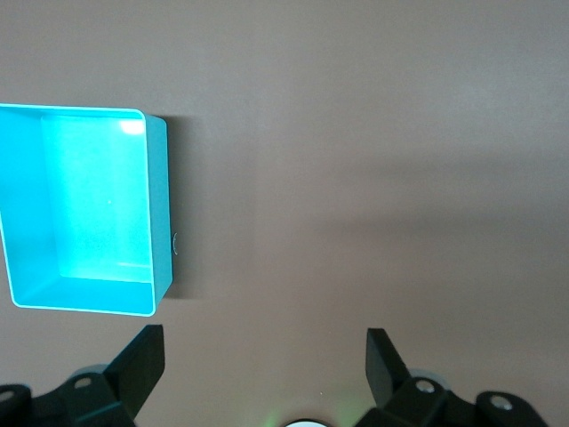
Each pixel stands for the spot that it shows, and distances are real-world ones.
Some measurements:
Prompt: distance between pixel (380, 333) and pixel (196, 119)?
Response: 0.521 m.

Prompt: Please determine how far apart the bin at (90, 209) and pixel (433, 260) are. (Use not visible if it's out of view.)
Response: 0.626 m.

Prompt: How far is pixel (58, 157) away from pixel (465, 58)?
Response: 0.703 m.

